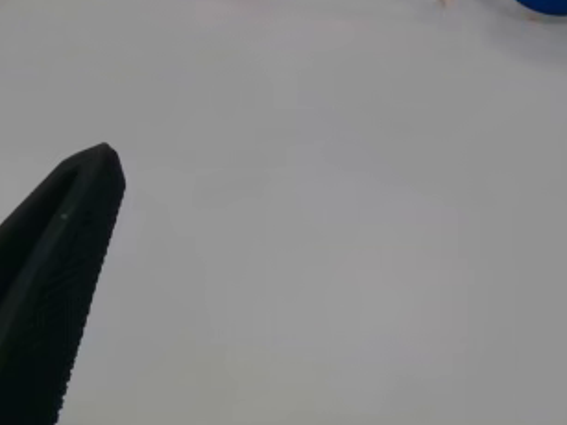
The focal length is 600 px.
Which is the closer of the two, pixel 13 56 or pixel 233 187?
pixel 233 187

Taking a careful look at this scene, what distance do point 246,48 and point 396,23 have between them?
0.404 feet

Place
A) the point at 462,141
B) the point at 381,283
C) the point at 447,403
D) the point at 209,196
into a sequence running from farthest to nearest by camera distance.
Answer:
the point at 462,141
the point at 209,196
the point at 381,283
the point at 447,403

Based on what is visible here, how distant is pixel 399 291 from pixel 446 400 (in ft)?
0.178

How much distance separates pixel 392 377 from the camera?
0.246 metres

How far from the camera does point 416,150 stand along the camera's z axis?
1.138 ft

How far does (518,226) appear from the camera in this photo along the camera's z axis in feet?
1.018

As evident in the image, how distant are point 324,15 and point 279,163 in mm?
174

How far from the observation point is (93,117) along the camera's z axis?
1.139 feet

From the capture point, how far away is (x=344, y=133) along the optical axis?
353 mm

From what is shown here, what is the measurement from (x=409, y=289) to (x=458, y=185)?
3.22 inches

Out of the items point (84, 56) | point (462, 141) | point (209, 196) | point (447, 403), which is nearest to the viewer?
point (447, 403)

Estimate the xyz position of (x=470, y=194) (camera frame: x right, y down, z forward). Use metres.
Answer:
(0.103, -0.010, 0.325)

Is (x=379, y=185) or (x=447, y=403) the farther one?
(x=379, y=185)

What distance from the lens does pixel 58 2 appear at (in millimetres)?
434

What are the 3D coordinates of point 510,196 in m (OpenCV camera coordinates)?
(0.126, -0.009, 0.326)

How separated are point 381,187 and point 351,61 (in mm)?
124

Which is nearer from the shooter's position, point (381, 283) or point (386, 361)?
point (386, 361)

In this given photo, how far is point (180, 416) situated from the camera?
230mm

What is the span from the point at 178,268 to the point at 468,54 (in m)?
0.275

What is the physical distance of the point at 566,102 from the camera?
15.51 inches

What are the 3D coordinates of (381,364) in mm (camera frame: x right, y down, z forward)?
(41, 63, 250)

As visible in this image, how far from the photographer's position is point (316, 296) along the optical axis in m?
0.271
